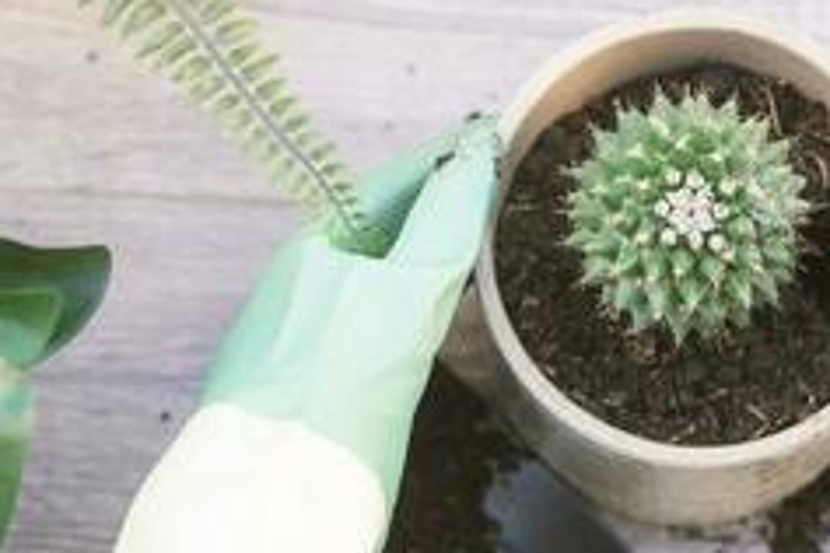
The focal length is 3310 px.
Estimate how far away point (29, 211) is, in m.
1.420
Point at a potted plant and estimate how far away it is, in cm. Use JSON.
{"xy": [677, 267], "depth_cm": 121.2}
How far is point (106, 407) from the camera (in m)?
1.410
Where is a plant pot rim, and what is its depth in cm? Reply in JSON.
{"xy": [509, 169], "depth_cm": 129.4}
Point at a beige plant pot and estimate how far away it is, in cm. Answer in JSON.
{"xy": [597, 439], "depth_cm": 126.6}
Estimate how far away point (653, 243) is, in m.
1.212
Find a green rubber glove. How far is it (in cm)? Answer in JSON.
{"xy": [365, 306], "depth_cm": 124.3}
